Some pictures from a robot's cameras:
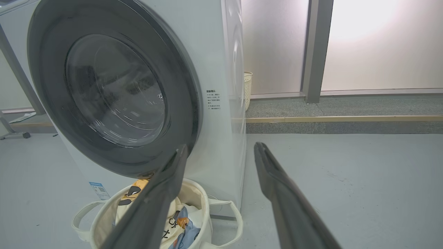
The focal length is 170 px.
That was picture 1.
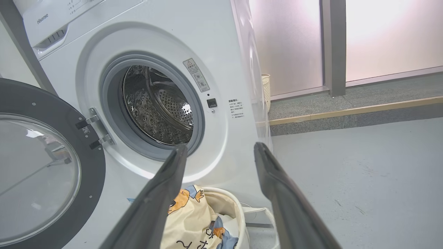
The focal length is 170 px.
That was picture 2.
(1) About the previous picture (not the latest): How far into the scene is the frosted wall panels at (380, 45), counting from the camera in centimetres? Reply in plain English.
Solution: Roughly 106.1 centimetres.
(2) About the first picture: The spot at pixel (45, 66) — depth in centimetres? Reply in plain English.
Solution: Estimated at 42.9 centimetres.
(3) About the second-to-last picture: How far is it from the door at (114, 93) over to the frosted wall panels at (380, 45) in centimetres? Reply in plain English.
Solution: The distance is about 150.9 centimetres.
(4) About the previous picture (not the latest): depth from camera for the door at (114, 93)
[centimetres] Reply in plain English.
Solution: About 49.6 centimetres.
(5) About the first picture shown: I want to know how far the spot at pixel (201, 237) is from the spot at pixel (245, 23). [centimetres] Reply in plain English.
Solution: Estimated: 128.8 centimetres.
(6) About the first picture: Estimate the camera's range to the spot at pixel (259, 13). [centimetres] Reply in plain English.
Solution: Roughly 117.1 centimetres from the viewpoint.
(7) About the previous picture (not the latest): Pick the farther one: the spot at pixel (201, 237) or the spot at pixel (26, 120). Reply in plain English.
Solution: The spot at pixel (26, 120) is further.
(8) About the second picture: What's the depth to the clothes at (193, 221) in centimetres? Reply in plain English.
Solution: That's 45.3 centimetres.
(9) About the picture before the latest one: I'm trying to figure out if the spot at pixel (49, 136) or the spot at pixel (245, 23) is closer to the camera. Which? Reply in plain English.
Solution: Going with the spot at pixel (245, 23).
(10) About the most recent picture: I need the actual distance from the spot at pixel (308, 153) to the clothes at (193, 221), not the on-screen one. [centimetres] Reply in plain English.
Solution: approx 69.9 centimetres
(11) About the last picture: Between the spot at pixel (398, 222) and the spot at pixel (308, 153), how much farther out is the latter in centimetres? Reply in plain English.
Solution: About 40.8 centimetres.
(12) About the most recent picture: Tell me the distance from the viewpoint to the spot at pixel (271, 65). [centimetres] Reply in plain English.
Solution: It's about 130.5 centimetres away.
